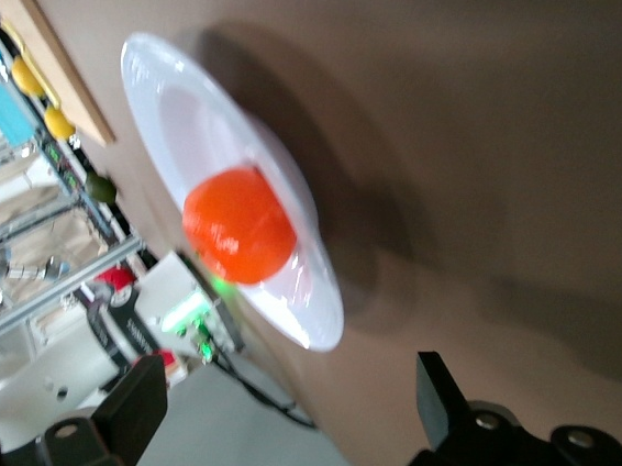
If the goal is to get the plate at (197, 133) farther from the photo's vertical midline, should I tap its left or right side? right
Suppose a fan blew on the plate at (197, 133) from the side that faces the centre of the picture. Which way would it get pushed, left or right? left
